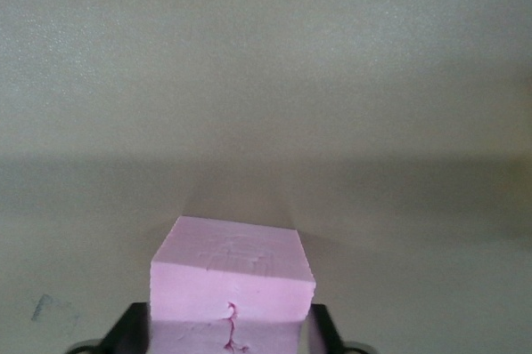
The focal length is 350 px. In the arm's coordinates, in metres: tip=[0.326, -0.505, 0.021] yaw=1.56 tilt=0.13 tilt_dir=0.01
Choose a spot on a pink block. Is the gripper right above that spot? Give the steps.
Pink block: pixel (232, 284)
Going straight down, the gripper lands at: (228, 329)
Gap right in the picture ≈ 0.005 m
Gap up in the picture ≈ 0.039 m
Picture right, in the arm's axes = (cos(yaw), sin(yaw)) = (cos(1.56), sin(1.56)) = (0.011, 1.000)
Picture up, in the arm's axes = (-sin(yaw), cos(yaw)) = (-1.000, 0.011)
Move = gap right · picture right + gap up · picture up = 0.005 · (0.011, 1.000) + 0.039 · (-1.000, 0.011) = (-0.039, 0.005) m
Target = tip + move = (0.326, -0.505) + (-0.039, 0.005) = (0.287, -0.500) m
Length of the move = √((-0.039)² + 0.005²) = 0.039 m
Lined up (within 0.02 m)? 0.039 ≥ 0.02, so no
